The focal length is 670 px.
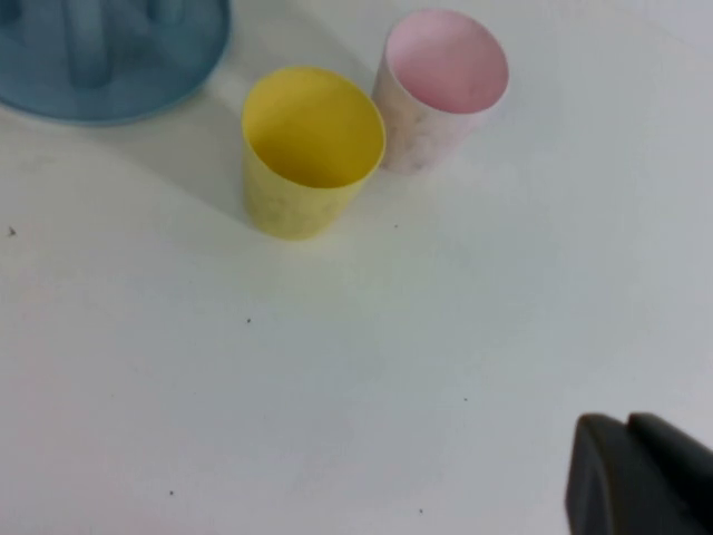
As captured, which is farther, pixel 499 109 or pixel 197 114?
pixel 499 109

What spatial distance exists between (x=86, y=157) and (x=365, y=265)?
0.590 ft

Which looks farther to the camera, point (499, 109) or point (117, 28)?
point (499, 109)

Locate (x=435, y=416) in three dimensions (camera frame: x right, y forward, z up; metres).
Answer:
(0.048, 0.401, -0.080)

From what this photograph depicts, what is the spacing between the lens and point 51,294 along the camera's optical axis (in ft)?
1.22

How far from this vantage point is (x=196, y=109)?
436 mm

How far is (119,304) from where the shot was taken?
0.38m

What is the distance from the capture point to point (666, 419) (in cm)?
44.2

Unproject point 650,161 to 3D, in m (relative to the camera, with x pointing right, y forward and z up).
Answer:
(0.226, 0.522, 0.093)

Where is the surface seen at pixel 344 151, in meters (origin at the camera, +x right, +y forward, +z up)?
(-0.006, 0.398, 0.077)

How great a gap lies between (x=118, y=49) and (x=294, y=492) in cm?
29.6

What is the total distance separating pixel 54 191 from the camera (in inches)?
15.45

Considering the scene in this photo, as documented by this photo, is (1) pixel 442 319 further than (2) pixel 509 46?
No

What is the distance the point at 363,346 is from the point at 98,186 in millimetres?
183

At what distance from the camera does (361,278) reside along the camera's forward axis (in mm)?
422

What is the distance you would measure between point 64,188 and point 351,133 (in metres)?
0.17

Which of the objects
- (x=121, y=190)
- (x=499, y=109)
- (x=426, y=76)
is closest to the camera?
(x=121, y=190)

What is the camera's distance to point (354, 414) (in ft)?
1.28

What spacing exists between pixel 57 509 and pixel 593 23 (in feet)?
1.72

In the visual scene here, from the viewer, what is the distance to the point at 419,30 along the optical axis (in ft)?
1.35

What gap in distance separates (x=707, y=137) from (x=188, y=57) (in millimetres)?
406

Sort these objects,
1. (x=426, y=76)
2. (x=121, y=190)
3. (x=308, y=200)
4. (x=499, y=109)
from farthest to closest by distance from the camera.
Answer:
(x=499, y=109), (x=426, y=76), (x=121, y=190), (x=308, y=200)

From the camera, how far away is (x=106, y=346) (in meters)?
0.37
